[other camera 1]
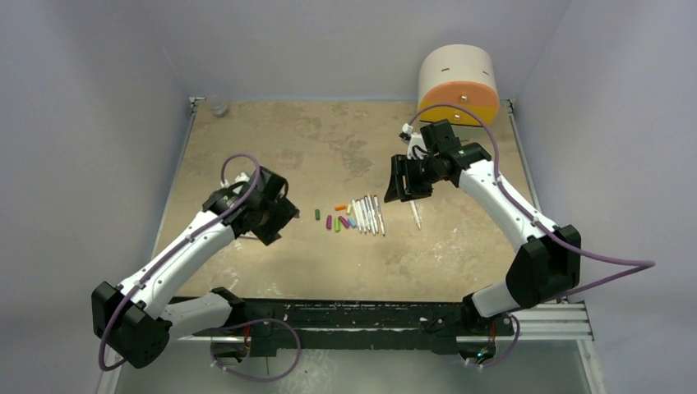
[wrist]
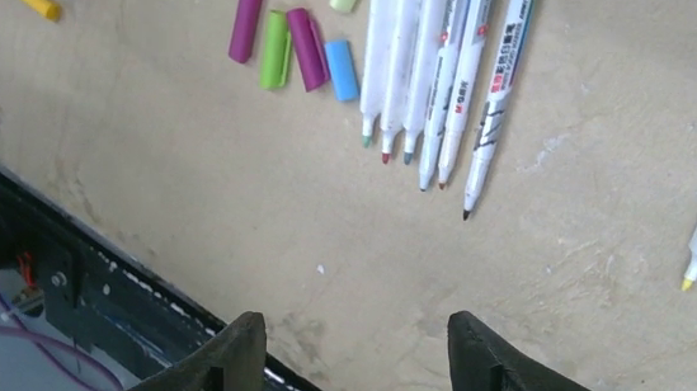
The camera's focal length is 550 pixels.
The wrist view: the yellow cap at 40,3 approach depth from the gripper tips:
29.1 cm
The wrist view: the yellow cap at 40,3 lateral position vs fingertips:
left: 21.8 cm
